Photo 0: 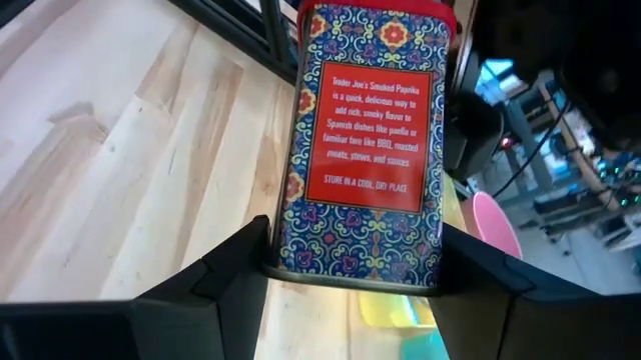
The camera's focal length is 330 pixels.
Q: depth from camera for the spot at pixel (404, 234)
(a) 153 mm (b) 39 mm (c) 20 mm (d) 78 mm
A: (d)
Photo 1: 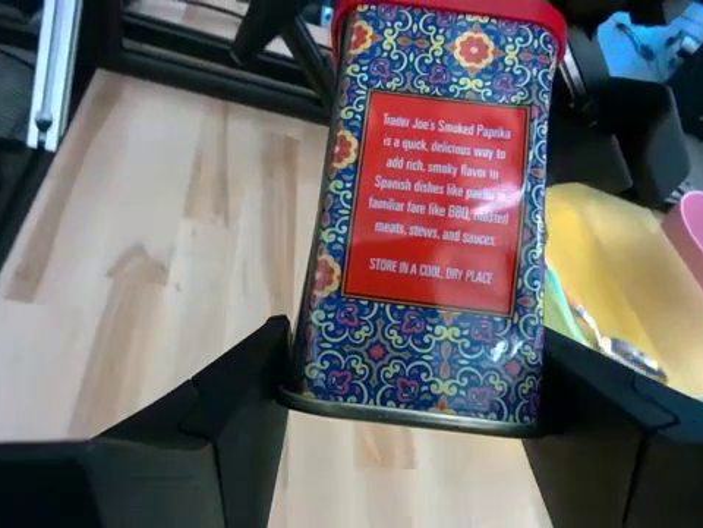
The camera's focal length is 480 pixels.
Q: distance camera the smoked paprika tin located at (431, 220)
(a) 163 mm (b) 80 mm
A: (b)
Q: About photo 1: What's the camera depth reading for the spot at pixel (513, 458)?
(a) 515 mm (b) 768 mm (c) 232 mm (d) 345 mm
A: (d)
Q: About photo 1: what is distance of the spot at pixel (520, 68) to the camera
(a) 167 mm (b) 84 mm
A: (b)
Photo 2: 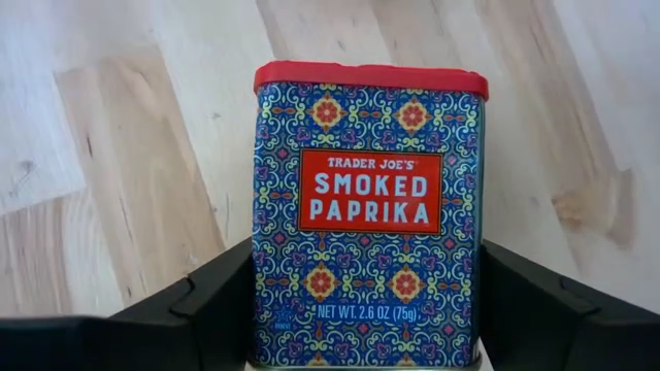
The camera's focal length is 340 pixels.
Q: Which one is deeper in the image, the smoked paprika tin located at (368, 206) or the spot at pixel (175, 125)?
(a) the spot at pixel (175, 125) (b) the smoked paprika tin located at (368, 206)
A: (a)
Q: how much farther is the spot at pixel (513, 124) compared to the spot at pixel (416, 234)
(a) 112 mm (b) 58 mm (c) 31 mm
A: (b)
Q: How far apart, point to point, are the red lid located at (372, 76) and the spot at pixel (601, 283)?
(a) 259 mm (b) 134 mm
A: (b)
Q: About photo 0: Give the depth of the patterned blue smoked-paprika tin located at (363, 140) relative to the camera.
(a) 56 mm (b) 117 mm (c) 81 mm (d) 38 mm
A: (c)
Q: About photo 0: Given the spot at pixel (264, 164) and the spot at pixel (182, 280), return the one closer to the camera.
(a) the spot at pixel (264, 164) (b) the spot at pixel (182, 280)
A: (b)
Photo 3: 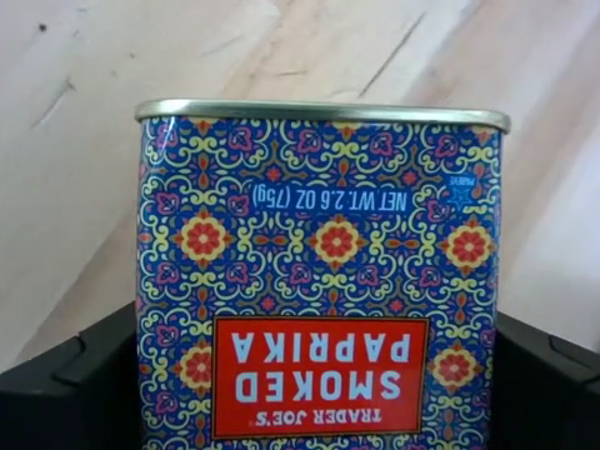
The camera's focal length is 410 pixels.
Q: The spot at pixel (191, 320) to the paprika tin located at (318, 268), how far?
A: 23 mm
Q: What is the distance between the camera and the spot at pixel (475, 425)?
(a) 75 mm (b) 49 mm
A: (a)
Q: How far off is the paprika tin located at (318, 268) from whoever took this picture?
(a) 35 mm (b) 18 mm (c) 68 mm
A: (c)
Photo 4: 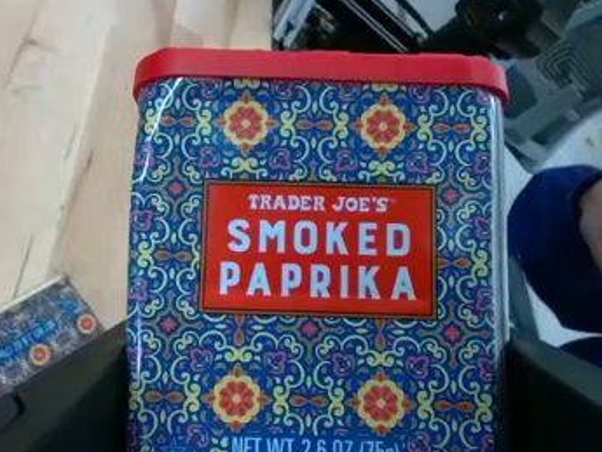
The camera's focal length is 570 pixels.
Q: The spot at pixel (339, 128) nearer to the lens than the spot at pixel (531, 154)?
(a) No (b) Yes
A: (b)
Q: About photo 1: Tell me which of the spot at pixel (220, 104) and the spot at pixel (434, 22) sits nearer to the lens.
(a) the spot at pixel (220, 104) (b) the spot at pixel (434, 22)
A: (b)
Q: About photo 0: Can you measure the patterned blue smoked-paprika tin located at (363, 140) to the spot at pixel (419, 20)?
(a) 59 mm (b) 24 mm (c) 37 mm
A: (c)
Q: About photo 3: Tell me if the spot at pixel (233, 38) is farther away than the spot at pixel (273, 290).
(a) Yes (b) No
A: (a)
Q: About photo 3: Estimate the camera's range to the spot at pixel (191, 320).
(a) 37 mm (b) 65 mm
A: (b)
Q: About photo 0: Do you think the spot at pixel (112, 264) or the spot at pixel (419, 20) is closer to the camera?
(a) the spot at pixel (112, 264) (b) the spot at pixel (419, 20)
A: (b)
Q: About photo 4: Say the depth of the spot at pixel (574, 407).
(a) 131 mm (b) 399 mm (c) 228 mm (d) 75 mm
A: (d)
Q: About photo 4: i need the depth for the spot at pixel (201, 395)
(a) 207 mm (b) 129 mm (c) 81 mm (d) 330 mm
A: (c)
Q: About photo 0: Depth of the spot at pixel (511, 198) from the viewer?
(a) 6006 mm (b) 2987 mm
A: (b)
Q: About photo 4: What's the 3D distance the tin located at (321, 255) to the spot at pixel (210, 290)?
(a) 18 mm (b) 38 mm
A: (a)
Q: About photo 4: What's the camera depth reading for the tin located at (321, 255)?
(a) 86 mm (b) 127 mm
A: (a)
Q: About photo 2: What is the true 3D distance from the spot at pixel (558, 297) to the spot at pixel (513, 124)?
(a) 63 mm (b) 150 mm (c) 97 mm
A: (c)
